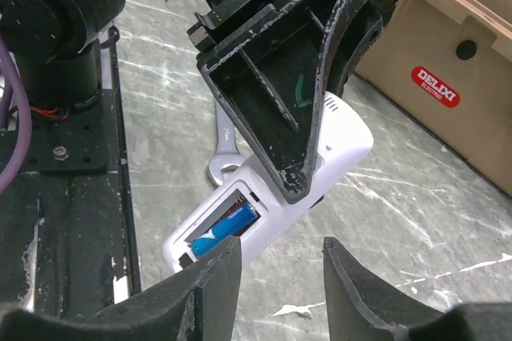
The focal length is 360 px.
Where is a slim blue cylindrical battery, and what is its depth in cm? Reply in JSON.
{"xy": [244, 216], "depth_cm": 19.8}
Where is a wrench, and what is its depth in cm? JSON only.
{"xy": [227, 160], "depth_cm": 37.9}
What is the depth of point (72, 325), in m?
0.042
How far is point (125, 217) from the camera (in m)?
0.312
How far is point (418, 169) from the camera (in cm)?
49.1
